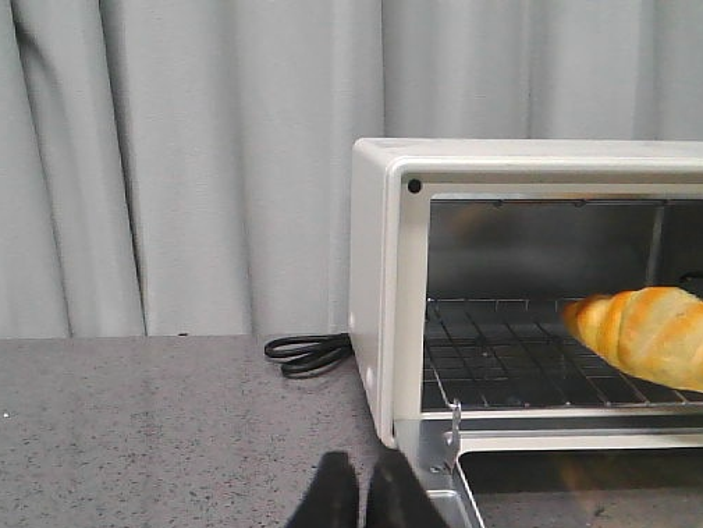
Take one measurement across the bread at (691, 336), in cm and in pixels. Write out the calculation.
True size ≈ 5.4 cm
Opposite edges: (677, 388), (701, 301)
Size in pixels = sqrt((701 - 677)^2 + (388 - 301)^2) = 90 px
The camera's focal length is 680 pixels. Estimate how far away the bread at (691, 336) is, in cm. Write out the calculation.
Depth = focal length * true size / size in pixels = 680 * 5.4 / 90 = 40.8 cm
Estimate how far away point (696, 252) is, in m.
0.580
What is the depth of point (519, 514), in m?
0.407
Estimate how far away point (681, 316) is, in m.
0.401
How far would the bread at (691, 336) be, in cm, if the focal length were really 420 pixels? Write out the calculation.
Depth = focal length * true size / size in pixels = 420 * 5.4 / 90 = 25.2 cm
